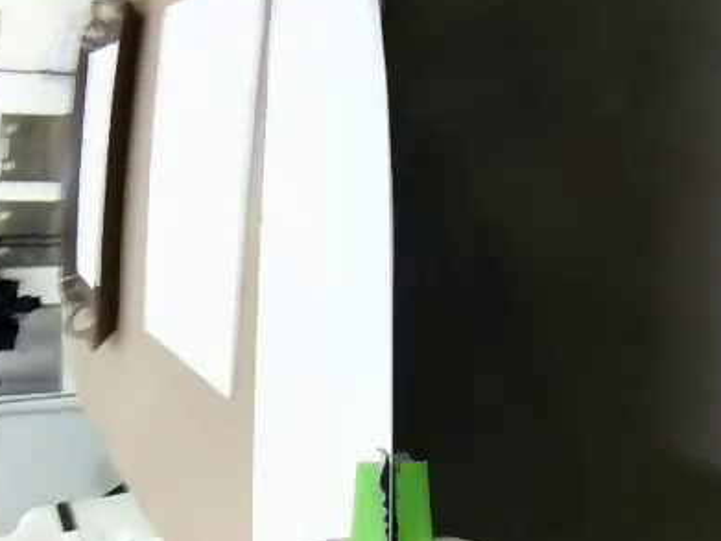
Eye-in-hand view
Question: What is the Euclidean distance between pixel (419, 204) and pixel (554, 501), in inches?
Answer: ~4.8 inches

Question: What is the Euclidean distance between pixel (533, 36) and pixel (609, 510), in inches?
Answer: ~6.0 inches

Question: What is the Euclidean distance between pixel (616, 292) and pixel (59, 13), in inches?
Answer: ~171.2 inches

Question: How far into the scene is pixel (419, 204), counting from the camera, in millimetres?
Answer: Around 255 millimetres.

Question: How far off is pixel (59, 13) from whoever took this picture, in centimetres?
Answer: Its depth is about 369.7 centimetres.

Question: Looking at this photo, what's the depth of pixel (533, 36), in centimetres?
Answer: Approximately 20.5 centimetres.

